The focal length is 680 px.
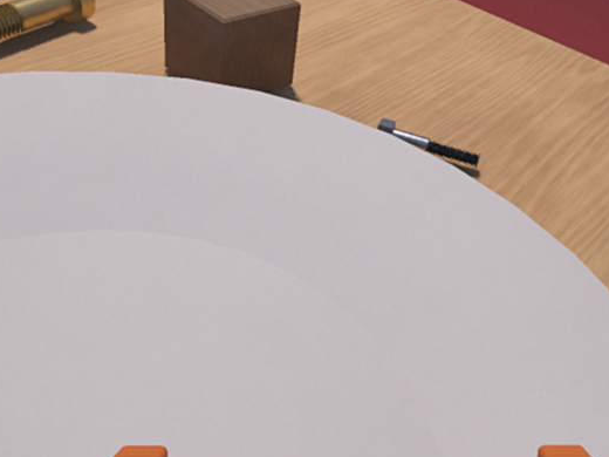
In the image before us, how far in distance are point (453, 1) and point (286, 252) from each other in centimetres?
23.5

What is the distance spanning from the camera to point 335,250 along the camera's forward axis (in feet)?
0.629

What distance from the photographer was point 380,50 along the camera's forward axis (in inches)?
12.14

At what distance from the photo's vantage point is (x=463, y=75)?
11.82 inches

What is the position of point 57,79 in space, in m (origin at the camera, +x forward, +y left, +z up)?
(0.217, 0.076, 0.046)

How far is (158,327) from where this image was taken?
170mm

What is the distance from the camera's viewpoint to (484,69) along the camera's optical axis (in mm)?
307

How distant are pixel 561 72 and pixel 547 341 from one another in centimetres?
19.4

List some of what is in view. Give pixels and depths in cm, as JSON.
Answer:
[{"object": "block", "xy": [231, 31], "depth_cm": 23.6}, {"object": "bolt", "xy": [428, 145], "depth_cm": 24.2}, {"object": "plate", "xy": [232, 304], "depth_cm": 17.8}]

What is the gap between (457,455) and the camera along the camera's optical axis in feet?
0.492

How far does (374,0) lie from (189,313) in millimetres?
236

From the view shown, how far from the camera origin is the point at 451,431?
0.154 metres

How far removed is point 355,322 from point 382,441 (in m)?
0.034

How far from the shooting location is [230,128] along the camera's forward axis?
21.6 cm

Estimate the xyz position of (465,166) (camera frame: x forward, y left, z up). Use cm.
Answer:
(24.5, -5.9, 2.3)
